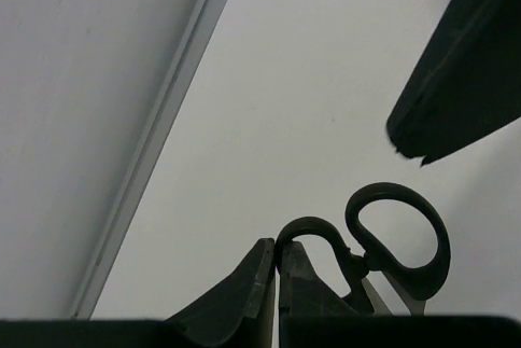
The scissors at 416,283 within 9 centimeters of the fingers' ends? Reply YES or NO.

YES.

